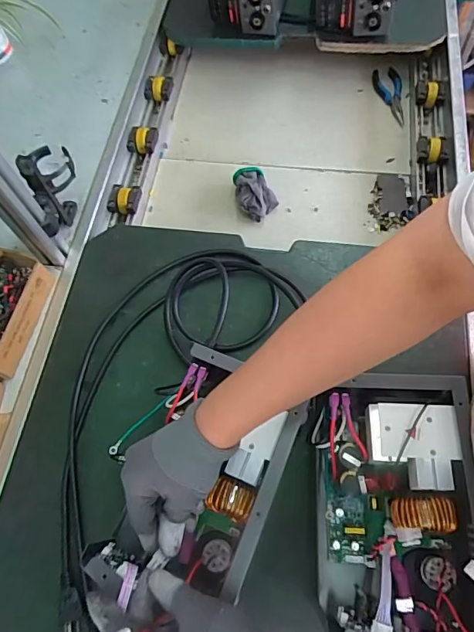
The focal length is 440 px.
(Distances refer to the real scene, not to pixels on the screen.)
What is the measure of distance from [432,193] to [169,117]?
555mm

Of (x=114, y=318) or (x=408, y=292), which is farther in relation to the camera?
(x=114, y=318)

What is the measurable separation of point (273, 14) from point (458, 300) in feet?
2.67

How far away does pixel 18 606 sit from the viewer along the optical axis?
0.53 m

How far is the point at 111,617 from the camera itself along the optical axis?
1.135 ft

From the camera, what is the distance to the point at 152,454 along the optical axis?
14.86 inches

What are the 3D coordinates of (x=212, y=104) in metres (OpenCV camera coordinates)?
(-0.051, -0.445, 0.929)

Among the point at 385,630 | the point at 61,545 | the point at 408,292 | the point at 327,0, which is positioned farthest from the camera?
the point at 327,0

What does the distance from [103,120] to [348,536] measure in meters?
0.83

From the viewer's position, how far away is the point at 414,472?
42.5 centimetres

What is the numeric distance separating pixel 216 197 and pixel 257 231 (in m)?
0.11

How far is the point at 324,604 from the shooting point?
0.45 metres

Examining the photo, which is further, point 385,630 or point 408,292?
point 385,630

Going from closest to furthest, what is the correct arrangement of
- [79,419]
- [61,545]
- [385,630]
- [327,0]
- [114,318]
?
[385,630], [61,545], [79,419], [114,318], [327,0]

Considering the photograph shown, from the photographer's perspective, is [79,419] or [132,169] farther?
[132,169]

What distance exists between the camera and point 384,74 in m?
0.95

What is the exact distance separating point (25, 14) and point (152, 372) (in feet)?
2.64

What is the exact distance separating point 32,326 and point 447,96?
2.832 ft

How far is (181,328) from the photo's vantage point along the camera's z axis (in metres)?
0.64

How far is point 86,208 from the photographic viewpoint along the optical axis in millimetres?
780

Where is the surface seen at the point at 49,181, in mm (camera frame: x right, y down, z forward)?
(-283, -201, 662)

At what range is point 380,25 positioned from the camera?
86.0 cm

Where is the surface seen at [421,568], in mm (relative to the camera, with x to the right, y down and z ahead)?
(180, 247, 432)
